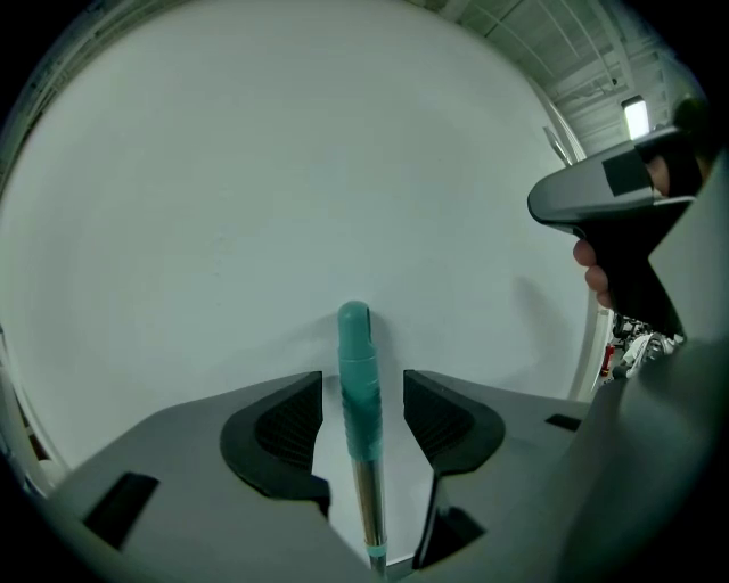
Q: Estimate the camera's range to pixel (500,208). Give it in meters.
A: 0.152 meters
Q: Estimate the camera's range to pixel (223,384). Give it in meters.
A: 0.094 meters
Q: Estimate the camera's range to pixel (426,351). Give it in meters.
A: 0.132 meters
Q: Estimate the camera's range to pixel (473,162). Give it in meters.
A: 0.140 meters
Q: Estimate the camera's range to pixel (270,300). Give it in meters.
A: 0.102 meters
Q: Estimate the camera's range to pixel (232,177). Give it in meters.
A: 0.088 meters
